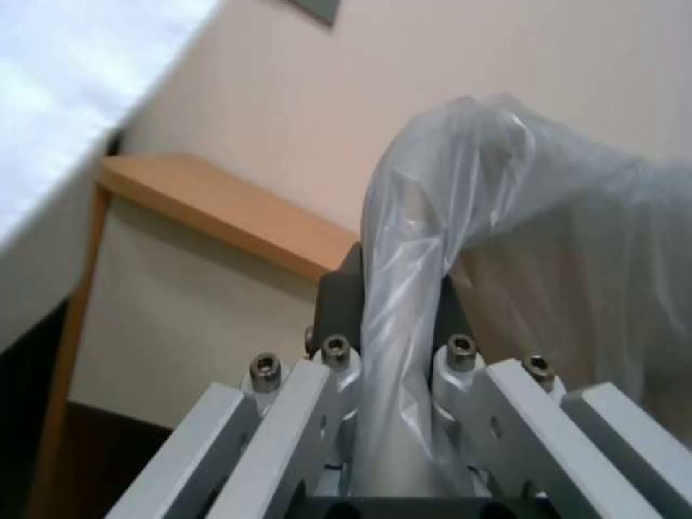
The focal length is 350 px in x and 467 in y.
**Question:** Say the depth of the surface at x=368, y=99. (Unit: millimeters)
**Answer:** It's about 621 millimeters away.

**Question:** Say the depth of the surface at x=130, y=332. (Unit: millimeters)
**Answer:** It's about 285 millimeters away.

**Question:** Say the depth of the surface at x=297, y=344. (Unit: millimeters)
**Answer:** It's about 319 millimeters away.

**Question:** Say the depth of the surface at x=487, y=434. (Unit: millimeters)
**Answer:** It's about 85 millimeters away.

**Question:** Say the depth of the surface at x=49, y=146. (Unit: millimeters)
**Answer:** It's about 54 millimeters away.

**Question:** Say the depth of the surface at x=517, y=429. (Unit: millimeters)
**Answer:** It's about 74 millimeters away.

